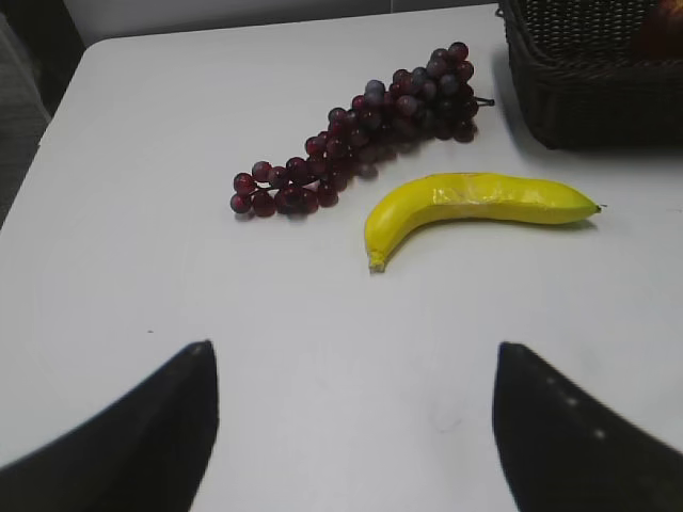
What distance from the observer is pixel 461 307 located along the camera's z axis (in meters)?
0.378

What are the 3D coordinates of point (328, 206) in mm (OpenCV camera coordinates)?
(-12, -28, 449)

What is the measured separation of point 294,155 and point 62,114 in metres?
0.269

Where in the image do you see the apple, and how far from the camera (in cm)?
(664, 32), 47.9 cm

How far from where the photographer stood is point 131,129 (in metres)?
0.542

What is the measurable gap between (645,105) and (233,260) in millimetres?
354

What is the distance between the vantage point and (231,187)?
1.561ft

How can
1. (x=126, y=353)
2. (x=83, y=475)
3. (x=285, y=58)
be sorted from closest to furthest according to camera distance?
(x=83, y=475) < (x=126, y=353) < (x=285, y=58)

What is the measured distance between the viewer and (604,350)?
35.0 centimetres

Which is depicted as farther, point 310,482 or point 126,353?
point 126,353

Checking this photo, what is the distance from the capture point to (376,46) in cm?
60.6

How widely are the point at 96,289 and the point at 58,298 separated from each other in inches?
1.17

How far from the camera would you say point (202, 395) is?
4.25 inches

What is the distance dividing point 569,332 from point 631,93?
196mm

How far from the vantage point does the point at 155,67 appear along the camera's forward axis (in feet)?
2.012

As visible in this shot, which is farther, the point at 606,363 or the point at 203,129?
the point at 203,129

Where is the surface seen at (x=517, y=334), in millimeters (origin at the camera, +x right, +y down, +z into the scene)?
(120, 66, 362)

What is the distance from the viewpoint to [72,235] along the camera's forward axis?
1.488 ft
